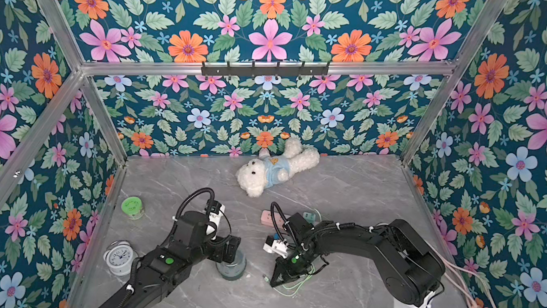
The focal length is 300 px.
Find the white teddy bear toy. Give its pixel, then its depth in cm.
(254, 175), 106.0 cm
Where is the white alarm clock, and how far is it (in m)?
(119, 255), 0.923 m
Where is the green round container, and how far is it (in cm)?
(131, 207), 101.9 cm
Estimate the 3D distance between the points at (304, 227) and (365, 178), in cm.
48.8
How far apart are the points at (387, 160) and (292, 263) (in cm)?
68.3
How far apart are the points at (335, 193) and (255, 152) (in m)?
0.360
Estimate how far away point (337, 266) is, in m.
0.931
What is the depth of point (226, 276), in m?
0.864
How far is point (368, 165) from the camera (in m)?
1.207
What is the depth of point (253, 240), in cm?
99.2
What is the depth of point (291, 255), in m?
0.836
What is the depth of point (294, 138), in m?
1.184
